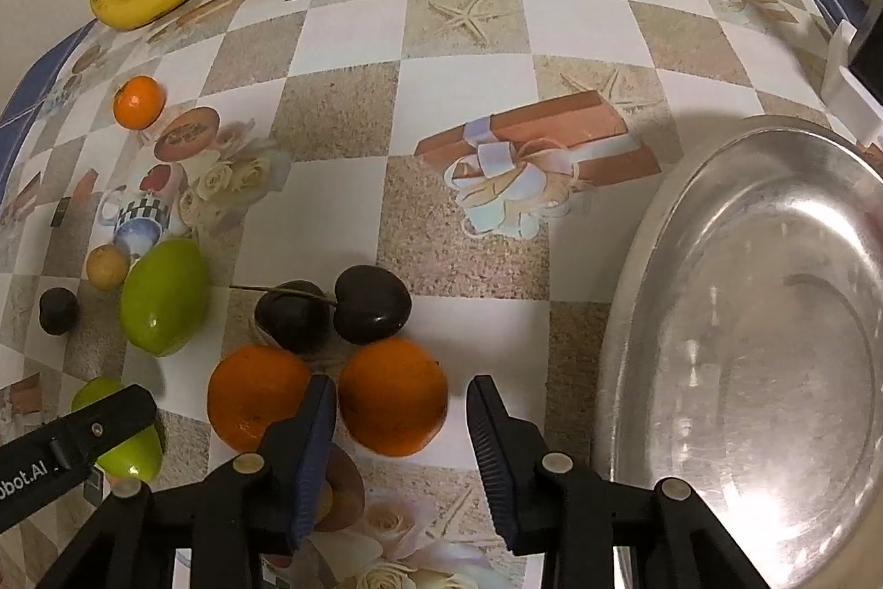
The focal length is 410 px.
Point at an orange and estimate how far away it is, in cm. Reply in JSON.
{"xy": [393, 388], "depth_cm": 11.2}
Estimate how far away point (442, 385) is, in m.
0.121
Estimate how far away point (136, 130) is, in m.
0.233
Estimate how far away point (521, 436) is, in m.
0.088
